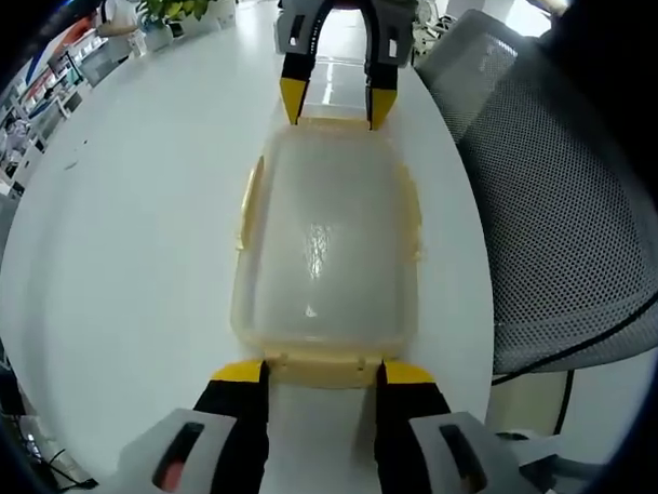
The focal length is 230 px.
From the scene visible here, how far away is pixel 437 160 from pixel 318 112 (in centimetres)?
12.3

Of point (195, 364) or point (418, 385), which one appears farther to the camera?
point (195, 364)

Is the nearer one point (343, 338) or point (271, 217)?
point (343, 338)

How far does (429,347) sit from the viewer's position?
0.13 meters

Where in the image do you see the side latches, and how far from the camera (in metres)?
[247, 199], 0.158 metres

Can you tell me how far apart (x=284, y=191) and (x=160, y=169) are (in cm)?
13.9

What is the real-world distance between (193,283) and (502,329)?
23.4 cm

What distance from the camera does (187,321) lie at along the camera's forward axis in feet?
0.41

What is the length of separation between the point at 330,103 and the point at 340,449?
0.973ft

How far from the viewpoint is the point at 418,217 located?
16.0 cm

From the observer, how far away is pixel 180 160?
0.17m

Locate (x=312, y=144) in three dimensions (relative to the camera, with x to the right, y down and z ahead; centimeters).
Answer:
(-1.4, -8.7, 18.1)

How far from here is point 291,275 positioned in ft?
0.46

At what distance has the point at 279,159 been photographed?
173 mm

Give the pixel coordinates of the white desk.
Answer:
[123, 226]

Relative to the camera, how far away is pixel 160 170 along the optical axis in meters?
0.17

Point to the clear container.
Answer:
(323, 249)

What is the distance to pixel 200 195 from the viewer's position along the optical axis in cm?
16.0

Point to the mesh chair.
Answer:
(567, 204)

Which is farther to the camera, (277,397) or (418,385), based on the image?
(277,397)

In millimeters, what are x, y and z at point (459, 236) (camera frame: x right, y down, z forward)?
(102, -9, 158)
